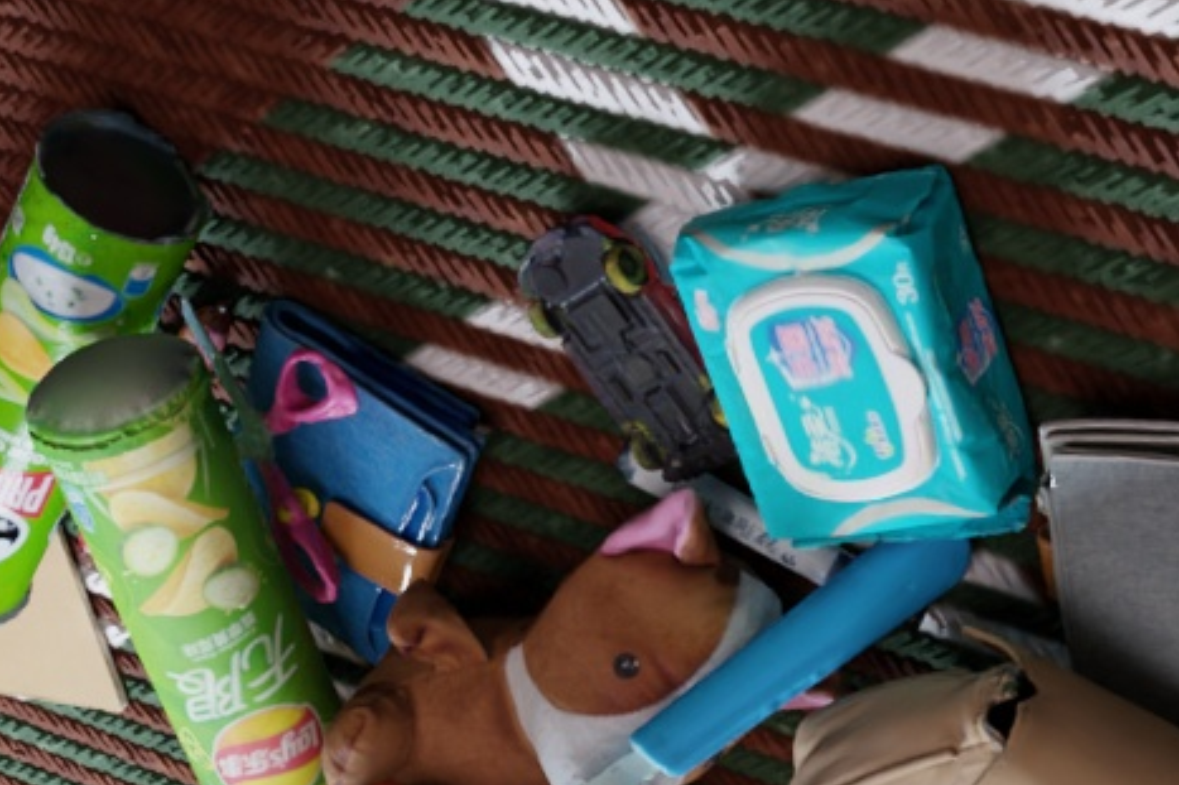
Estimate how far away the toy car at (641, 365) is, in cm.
83.4
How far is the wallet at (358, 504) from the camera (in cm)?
94.2
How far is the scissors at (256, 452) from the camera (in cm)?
91.1
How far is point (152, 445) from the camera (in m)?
0.957
